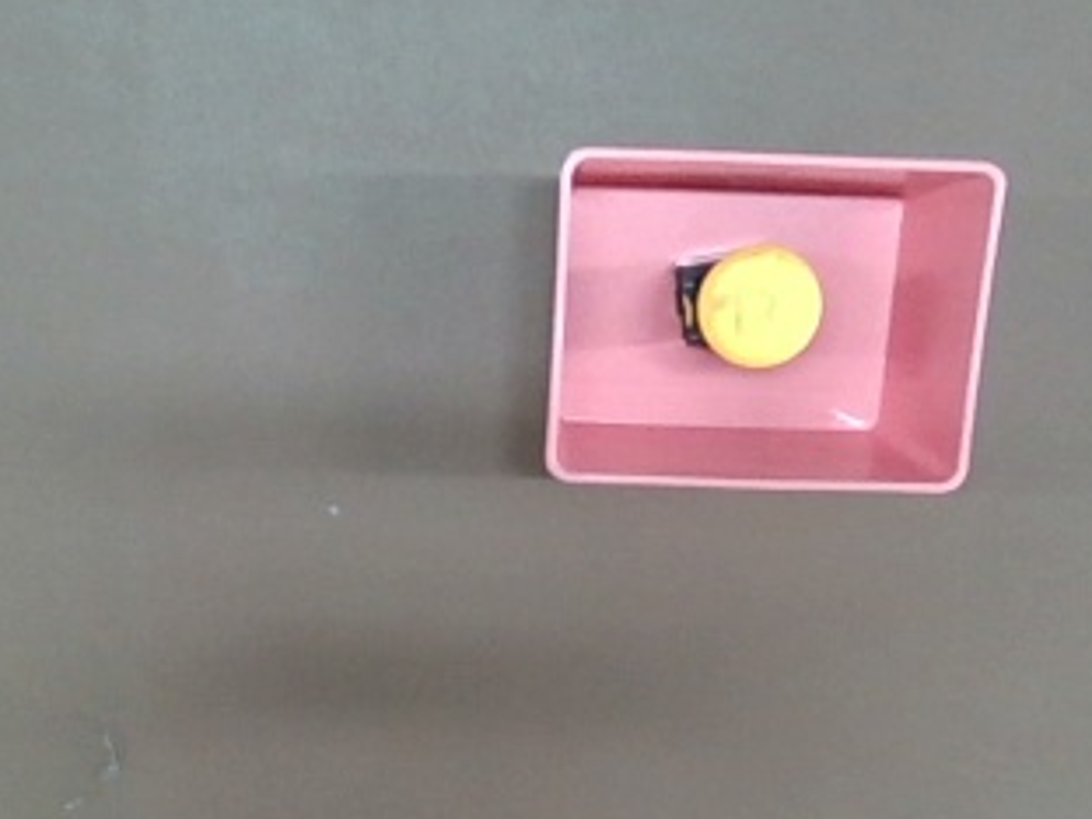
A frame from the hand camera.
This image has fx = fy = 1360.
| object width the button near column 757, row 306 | 4.0 cm |
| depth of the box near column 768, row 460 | 49.1 cm |
